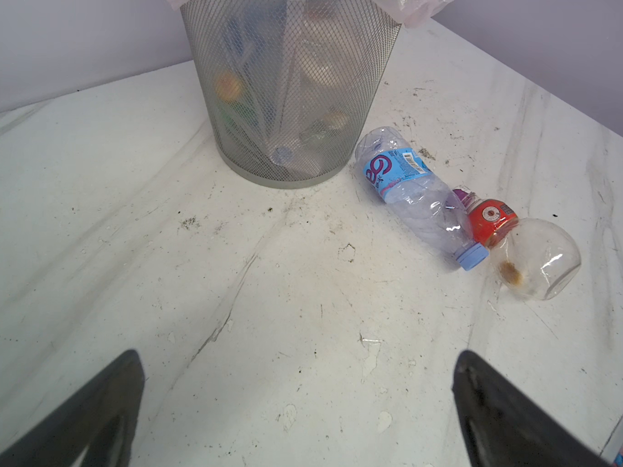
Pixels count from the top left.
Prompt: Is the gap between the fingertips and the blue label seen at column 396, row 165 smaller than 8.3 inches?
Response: no

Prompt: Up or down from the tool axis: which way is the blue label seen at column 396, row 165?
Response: down

